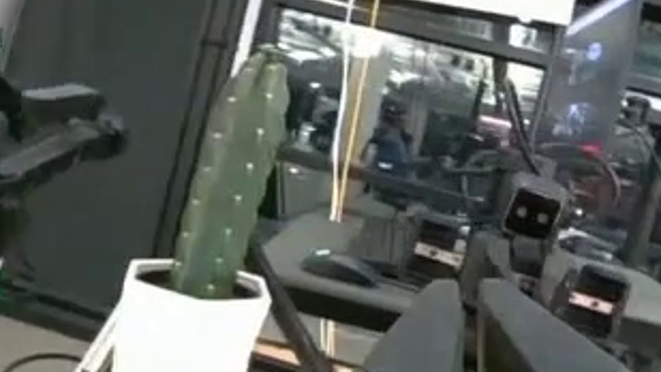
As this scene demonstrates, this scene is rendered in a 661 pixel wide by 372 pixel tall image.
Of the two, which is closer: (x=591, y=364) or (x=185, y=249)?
(x=591, y=364)

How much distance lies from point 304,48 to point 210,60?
3.00m

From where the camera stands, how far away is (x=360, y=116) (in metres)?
3.68

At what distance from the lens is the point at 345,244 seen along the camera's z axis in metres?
1.30

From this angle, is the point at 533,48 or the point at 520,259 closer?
the point at 520,259

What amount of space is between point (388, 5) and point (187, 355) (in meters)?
3.21

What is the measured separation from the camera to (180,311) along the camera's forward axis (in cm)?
62.0

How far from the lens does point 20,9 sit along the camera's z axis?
2925 millimetres

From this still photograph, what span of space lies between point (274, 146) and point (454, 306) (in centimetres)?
57.0

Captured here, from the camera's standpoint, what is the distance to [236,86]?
2.110 ft

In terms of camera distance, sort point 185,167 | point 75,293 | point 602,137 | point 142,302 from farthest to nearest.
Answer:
point 602,137 > point 75,293 > point 185,167 > point 142,302

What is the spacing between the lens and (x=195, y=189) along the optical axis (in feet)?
2.15

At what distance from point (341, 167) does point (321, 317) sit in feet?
8.66

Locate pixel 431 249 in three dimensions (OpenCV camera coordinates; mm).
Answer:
(86, 53, 580)

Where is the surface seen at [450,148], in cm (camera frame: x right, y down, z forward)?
(63.3, -19.6, 358.1)

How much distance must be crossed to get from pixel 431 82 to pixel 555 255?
310.5 centimetres

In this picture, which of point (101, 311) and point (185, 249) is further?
point (101, 311)

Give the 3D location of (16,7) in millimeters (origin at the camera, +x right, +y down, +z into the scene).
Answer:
(-1241, -713, 2919)

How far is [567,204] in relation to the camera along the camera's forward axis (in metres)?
0.58

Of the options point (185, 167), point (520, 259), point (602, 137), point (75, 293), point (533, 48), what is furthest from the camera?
point (533, 48)

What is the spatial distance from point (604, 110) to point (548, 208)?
66.0cm

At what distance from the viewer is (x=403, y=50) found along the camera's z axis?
360.9 cm

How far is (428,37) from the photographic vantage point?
3573 mm
